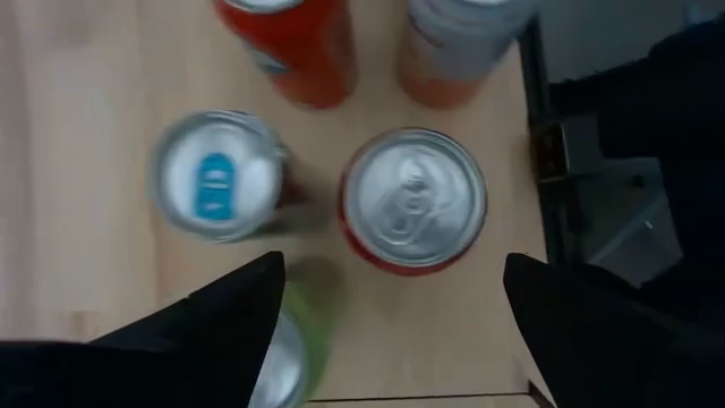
The distance from the camera to the blue-tabbed can at pixel (215, 176) comes out to 14.0 centimetres.
The estimated distance from the orange-red can at pixel (289, 45) to the pale can at pixel (465, 40) is 8.3 centimetres.
The camera depth at the red can at pixel (414, 202) is 14.9 centimetres.
A gripper closing on the red can at pixel (414, 202) needs an opening of about 5.9 centimetres.
The distance separating the blue-tabbed can at pixel (215, 176) and the thin black shelf rod at pixel (532, 113) is roughly 27.1 centimetres.
